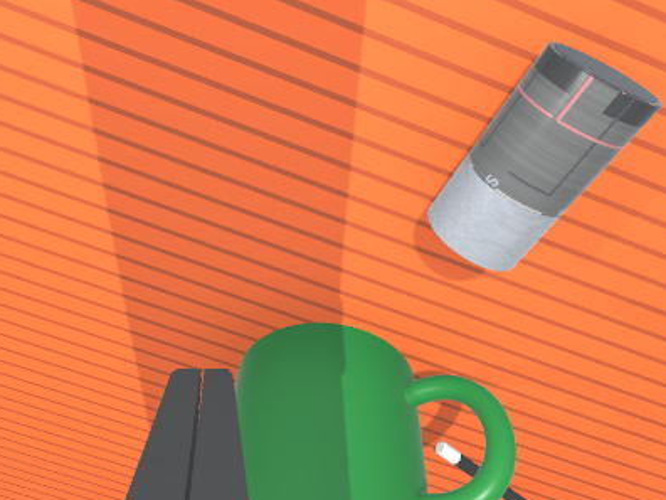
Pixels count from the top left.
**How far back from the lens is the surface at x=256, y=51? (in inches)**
The camera is 6.6 in from the surface at x=256, y=51.

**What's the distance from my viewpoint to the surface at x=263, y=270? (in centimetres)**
Looks like 22.3 cm.

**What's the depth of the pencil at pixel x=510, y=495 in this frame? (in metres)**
Around 0.305 m.

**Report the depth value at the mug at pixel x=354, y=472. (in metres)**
I'd estimate 0.187 m.

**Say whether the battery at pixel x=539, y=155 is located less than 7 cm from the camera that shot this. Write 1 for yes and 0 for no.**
0

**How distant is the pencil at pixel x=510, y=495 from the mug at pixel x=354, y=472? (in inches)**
They're about 6.1 in apart.

